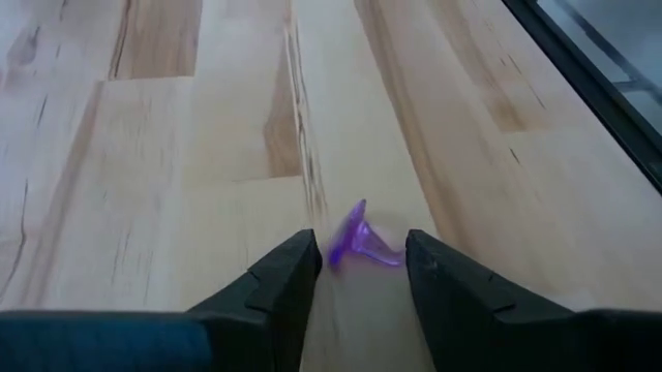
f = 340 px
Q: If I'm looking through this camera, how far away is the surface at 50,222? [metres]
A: 0.107 meters
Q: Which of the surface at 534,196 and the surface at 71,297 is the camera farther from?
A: the surface at 534,196
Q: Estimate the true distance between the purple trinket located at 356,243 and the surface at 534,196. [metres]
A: 0.067 meters
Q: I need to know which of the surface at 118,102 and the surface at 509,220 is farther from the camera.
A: the surface at 118,102
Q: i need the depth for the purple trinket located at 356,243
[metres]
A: 0.106 meters
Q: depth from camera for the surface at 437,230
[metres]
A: 0.110 meters
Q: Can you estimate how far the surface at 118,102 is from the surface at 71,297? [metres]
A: 0.079 meters
